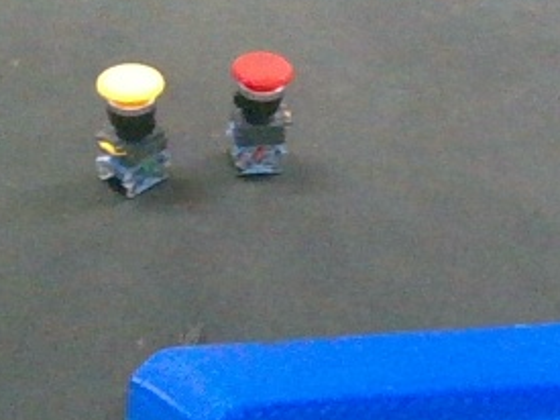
Prompt: Compute the depth of the spot at pixel (408, 225) in camera coordinates. Tell me briefly.
Response: The depth is 535 millimeters.

Prompt: Along the viewing direction, how far away is the spot at pixel (475, 184)? Tell me briefly.
Response: Maybe 579 millimeters.

Prompt: What's the camera depth reading for the spot at pixel (471, 60)? Tell me briefly.
Response: I'd estimate 735 millimeters.

Prompt: Could you check which is nearer to the camera, the spot at pixel (396, 29) or the spot at pixel (222, 141)? Tell me briefly.
Response: Looks like the spot at pixel (222, 141).

Prompt: I need to know if the spot at pixel (385, 245) is closer than 400 millimeters to the camera. (yes/no)
Response: No

